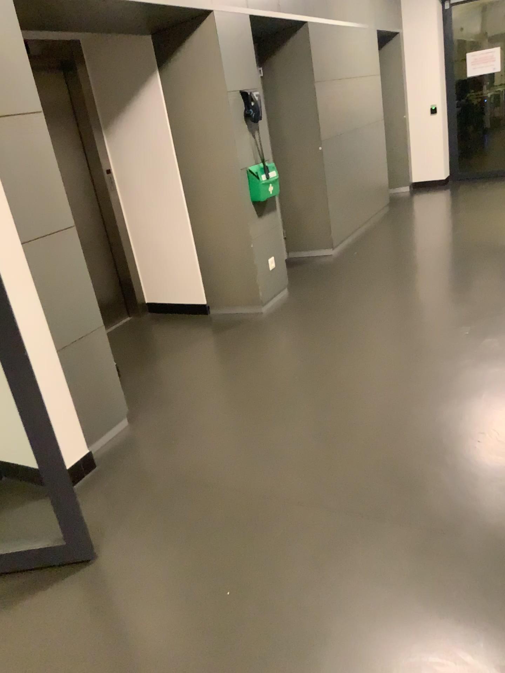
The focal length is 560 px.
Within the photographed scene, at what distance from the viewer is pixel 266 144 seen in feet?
14.3

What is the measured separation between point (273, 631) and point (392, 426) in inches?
46.7

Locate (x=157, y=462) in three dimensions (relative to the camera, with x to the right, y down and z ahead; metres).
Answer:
(-0.44, 0.63, 2.64)

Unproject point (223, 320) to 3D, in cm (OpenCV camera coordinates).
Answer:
(-21, -7, 436)

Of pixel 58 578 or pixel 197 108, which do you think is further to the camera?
pixel 197 108

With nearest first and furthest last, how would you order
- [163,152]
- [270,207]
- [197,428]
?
[197,428] → [163,152] → [270,207]

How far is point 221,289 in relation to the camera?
4.43 meters

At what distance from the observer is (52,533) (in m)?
2.23

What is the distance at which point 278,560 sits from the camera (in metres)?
1.94

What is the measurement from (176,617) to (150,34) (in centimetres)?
354

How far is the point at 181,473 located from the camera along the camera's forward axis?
8.28 feet

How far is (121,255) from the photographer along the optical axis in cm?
466

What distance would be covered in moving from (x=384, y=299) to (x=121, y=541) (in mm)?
2747

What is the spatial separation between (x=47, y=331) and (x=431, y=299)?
2687 mm

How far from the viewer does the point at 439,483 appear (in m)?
2.17

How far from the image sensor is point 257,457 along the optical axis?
100 inches

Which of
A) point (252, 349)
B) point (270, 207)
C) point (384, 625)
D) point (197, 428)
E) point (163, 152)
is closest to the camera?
point (384, 625)

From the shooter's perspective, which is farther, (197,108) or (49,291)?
(197,108)

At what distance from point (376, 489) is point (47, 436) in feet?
4.09

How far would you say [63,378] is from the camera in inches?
104

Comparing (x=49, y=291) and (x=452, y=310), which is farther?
(x=452, y=310)

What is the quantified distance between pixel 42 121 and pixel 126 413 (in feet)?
5.11

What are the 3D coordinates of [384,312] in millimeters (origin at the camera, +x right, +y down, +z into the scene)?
(936, -115, 3963)
